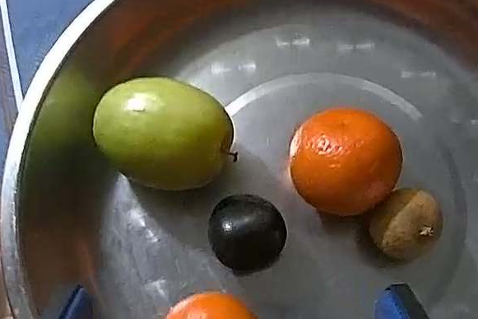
(1) If the robot finishes with the green fruit at column 161, row 133 and moves on to the orange at column 345, row 158, is its sideways motion in the image to the left or right?
Options: left | right
Solution: right
(2) Is pulling the green fruit at column 161, row 133 to the left in the photo a way to move it away from the orange at column 345, row 158?
Options: no | yes
Solution: yes
